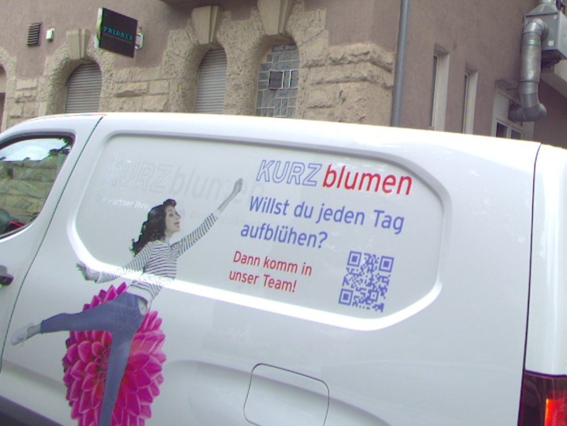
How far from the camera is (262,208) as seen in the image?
2.08 meters

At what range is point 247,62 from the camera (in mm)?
9131

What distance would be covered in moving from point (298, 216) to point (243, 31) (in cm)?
778

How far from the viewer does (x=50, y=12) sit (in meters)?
13.0

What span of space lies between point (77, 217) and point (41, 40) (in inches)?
455

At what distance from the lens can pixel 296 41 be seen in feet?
27.6

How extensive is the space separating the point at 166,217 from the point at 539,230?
1.42m

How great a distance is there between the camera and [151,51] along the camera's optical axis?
10692 millimetres

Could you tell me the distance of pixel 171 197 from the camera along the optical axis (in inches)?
93.9

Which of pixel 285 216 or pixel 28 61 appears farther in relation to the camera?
pixel 28 61

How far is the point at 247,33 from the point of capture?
9.10 meters

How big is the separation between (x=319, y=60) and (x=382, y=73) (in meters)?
0.86

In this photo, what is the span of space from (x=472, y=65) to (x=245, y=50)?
141 inches

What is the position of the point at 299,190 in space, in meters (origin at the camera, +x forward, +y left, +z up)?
(1.93, -0.06, 0.07)

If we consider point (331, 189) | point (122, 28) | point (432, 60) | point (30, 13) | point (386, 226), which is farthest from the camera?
point (30, 13)

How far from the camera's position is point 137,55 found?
1092cm

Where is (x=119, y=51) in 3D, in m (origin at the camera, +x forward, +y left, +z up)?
(10.66, 2.58, 2.53)

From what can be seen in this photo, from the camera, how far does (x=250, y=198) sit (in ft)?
6.97

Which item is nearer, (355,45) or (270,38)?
(355,45)

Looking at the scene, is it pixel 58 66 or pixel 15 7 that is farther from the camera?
pixel 15 7

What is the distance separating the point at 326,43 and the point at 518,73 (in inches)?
186

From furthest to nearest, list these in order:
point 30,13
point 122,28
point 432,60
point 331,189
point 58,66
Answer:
point 30,13
point 58,66
point 122,28
point 432,60
point 331,189

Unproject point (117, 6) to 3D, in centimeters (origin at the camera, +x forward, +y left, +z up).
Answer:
(1144, 281, 347)
